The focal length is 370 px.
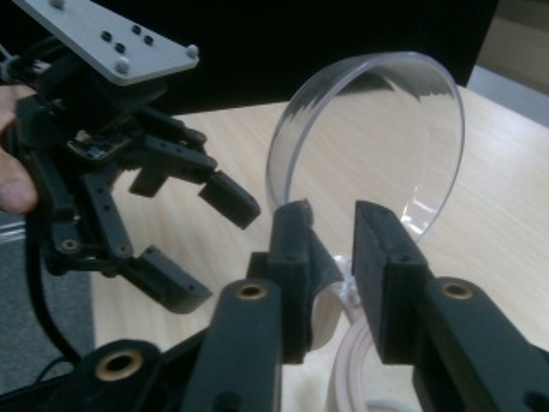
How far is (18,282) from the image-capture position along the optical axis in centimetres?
104.5

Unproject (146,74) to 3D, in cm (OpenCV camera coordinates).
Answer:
(-5.8, -6.0, 17.3)

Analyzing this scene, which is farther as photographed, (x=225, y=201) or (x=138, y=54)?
(x=225, y=201)

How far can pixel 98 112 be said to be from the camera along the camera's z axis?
0.179m

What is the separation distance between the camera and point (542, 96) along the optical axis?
1.454 m

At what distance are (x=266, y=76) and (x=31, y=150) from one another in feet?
2.397

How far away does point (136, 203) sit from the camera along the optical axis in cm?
34.4

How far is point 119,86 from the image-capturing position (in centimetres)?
17.9

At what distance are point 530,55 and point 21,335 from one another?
1.990 metres

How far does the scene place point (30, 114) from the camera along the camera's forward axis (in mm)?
183

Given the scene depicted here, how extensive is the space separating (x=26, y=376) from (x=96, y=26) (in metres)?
0.944

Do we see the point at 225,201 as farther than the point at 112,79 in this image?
Yes

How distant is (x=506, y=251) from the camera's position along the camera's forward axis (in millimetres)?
306

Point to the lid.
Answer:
(371, 136)

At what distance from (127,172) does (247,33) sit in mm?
525

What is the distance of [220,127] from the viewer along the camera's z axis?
0.465m

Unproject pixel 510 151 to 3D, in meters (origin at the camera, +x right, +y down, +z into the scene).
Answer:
(0.295, -0.068, 0.447)

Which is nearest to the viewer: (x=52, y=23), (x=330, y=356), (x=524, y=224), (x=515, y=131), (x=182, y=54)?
(x=52, y=23)
